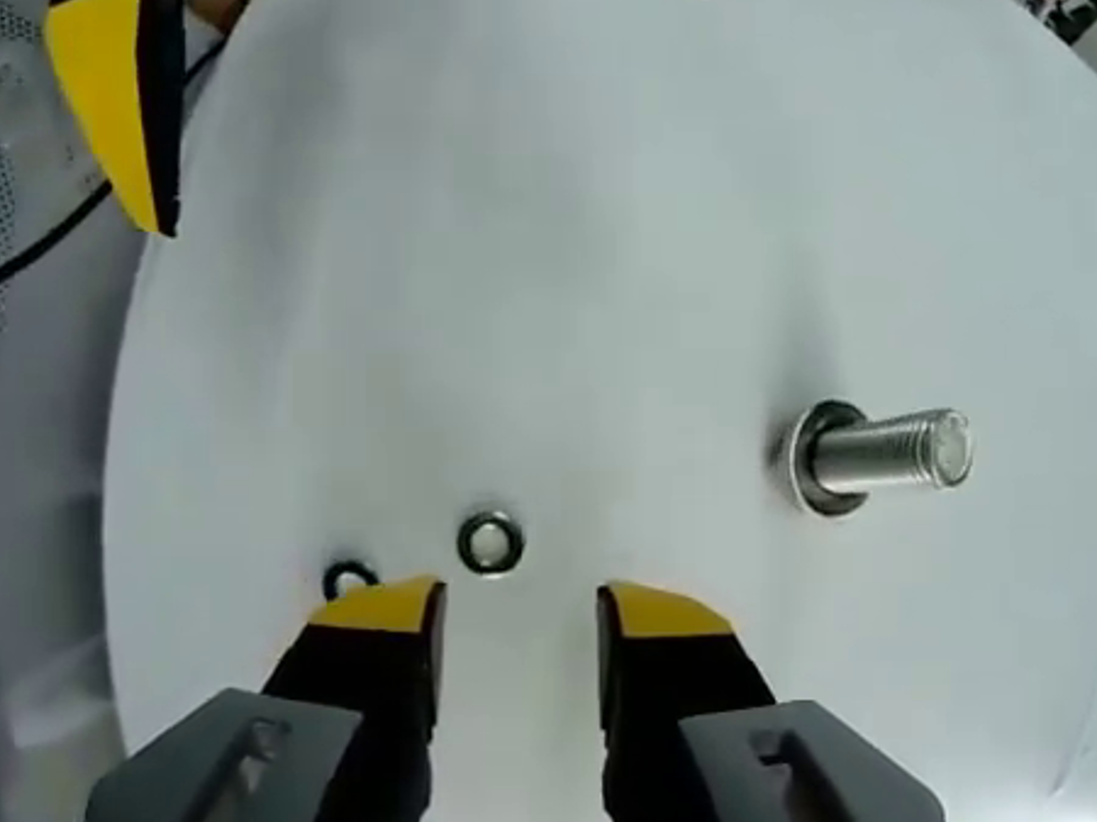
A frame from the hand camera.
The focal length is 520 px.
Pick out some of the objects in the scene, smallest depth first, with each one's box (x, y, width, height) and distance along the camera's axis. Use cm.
- silver metal bolt: [783, 400, 190, 117]; 11.9 cm
- black metal ring: [785, 400, 83, 120]; 13.3 cm
- silver metal bolt: [470, 522, 39, 46]; 14.2 cm

